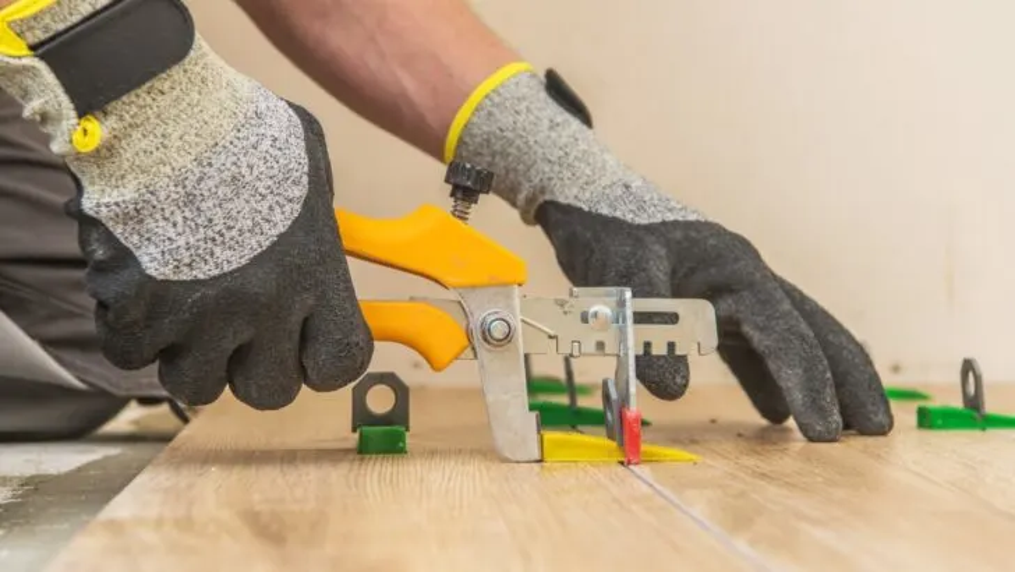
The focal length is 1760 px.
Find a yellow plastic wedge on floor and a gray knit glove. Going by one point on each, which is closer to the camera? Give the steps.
Yellow plastic wedge on floor: at (603, 449), depth ≈ 80.0 cm
Gray knit glove: at (671, 264), depth ≈ 88.6 cm
Depths: 80.0 < 88.6
Closer to the camera: yellow plastic wedge on floor
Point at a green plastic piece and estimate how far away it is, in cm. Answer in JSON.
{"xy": [570, 415], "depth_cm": 94.9}
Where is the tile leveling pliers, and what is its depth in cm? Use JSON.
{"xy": [516, 324], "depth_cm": 79.8}
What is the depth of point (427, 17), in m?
0.97
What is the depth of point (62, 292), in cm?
109.0
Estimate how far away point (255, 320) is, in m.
0.76
